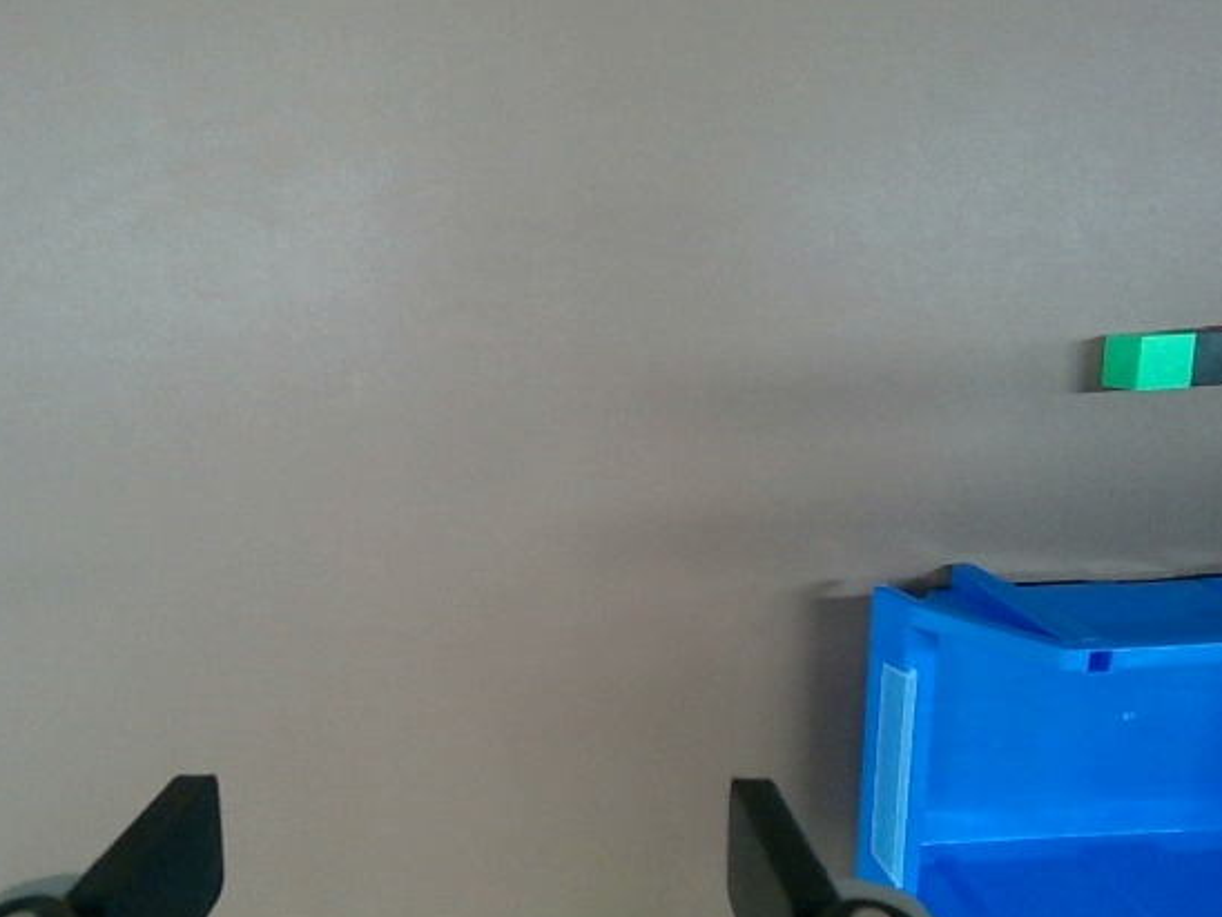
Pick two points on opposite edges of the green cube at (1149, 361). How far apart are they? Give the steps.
Actual size ≈ 3.5 cm
Edges: (1149, 333), (1149, 389)
Size in pixels = 389 - 333 = 56 px
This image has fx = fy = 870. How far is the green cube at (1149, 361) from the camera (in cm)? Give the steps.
Depth = focal length · actual size / size in pixels = 870 · 3.5 / 56 = 54.4 cm
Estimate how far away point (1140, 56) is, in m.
0.533
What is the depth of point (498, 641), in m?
0.612
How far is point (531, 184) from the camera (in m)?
0.546
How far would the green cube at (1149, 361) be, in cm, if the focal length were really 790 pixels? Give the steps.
Depth = focal length · actual size / size in pixels = 790 · 3.5 / 56 = 49.4 cm
